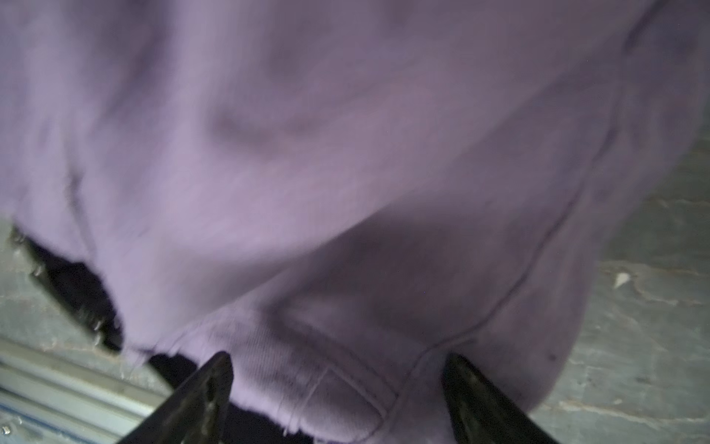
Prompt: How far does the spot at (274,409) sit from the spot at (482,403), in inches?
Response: 3.2 in

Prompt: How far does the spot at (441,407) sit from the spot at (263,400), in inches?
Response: 3.0 in

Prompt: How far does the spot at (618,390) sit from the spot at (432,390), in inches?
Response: 3.8 in

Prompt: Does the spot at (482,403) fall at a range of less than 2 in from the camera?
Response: Nope

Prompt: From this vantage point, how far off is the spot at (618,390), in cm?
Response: 12.0 cm

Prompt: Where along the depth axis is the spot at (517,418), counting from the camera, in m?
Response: 0.067 m

